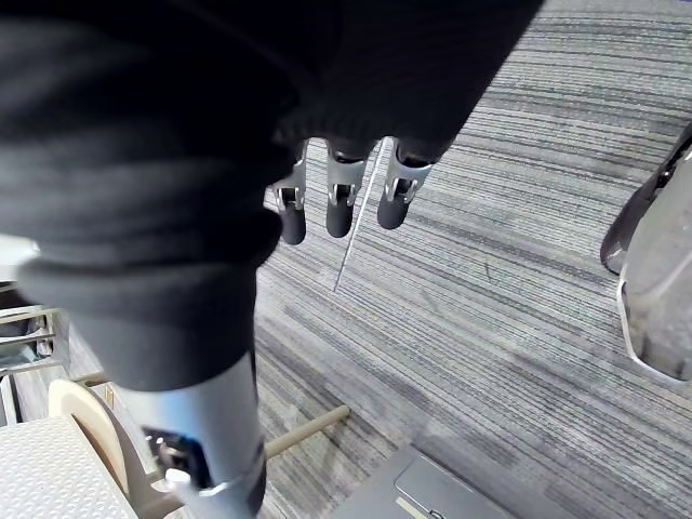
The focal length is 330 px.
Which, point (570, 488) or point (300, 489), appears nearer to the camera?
point (570, 488)

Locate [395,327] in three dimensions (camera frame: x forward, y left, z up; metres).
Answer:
(0.619, -0.113, -0.102)

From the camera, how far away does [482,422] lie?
52.9 cm

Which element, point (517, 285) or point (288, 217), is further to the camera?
point (517, 285)

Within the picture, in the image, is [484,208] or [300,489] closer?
[484,208]

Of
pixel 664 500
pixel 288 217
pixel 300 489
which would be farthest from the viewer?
pixel 300 489

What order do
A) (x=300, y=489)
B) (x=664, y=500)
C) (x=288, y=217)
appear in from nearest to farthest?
1. (x=288, y=217)
2. (x=664, y=500)
3. (x=300, y=489)

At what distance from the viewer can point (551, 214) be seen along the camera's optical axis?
446 mm

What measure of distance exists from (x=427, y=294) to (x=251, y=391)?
1.734ft

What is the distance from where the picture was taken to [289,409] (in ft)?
2.737

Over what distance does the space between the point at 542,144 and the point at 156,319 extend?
0.533 m

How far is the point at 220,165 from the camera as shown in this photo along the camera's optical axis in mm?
48

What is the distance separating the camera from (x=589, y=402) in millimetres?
438

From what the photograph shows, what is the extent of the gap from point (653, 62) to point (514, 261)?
0.277 meters

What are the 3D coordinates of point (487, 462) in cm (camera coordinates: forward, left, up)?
(52.9, -24.5, -30.6)

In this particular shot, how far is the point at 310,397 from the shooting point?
78.3 centimetres

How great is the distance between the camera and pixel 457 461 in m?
0.560

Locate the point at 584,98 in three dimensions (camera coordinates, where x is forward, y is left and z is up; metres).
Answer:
(0.413, -0.317, 0.223)

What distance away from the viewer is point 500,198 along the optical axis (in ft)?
1.586

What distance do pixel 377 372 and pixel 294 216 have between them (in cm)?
54.7

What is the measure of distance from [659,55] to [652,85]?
0.111ft

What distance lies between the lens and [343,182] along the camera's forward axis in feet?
0.490

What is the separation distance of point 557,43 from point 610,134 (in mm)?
140
